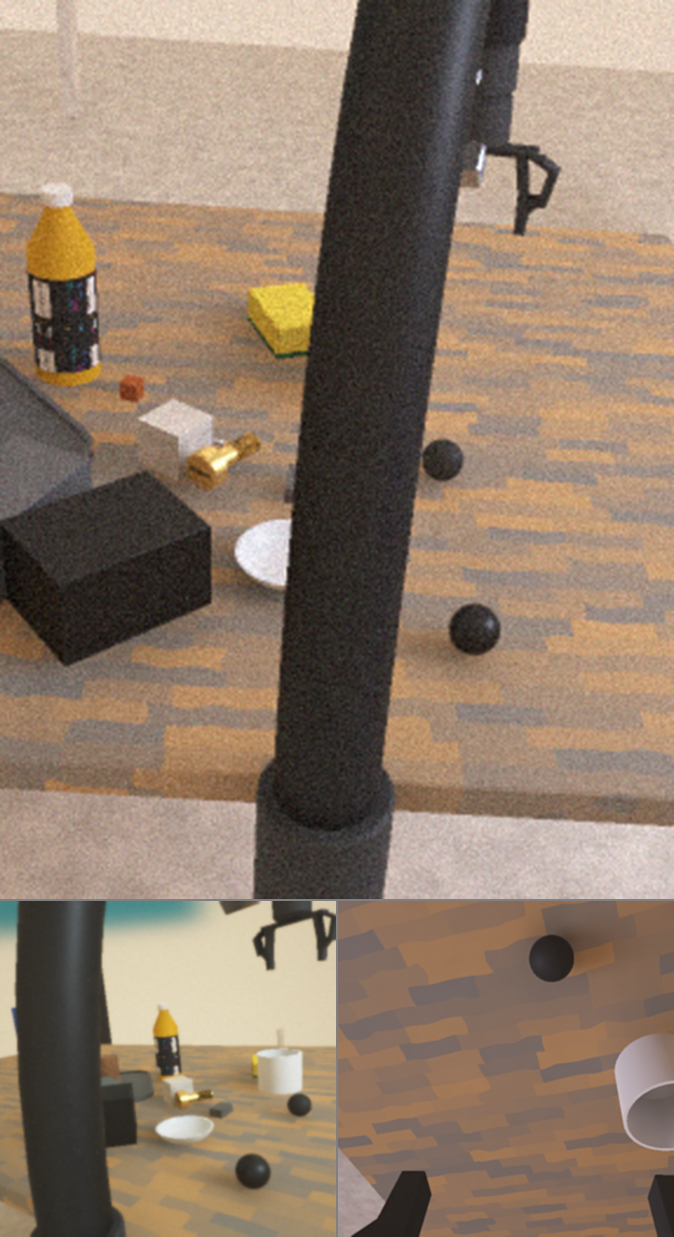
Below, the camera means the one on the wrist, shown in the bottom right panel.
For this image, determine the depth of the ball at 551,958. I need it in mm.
Estimated at 294 mm.
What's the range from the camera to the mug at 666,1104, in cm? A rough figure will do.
Its depth is about 40 cm.
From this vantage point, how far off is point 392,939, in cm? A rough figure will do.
Its depth is about 35 cm.
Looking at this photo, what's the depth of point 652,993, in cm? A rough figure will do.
Estimated at 34 cm.
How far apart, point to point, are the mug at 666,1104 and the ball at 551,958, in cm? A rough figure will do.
Roughly 22 cm.
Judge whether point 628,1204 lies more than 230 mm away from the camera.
yes
